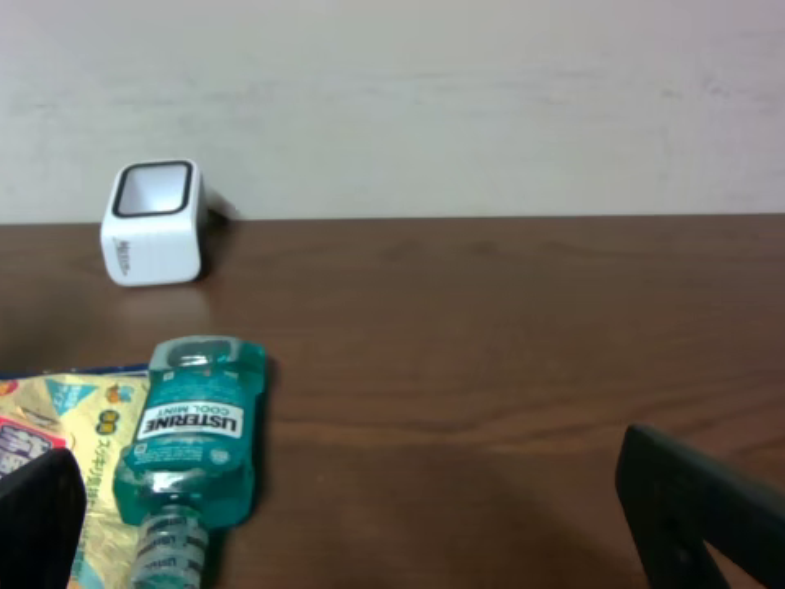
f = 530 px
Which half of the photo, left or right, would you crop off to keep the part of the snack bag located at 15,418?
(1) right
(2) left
(1)
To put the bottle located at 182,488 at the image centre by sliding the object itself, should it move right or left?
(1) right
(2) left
(1)
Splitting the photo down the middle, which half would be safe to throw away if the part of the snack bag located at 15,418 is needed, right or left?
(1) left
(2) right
(2)
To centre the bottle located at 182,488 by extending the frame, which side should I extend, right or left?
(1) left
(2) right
(1)
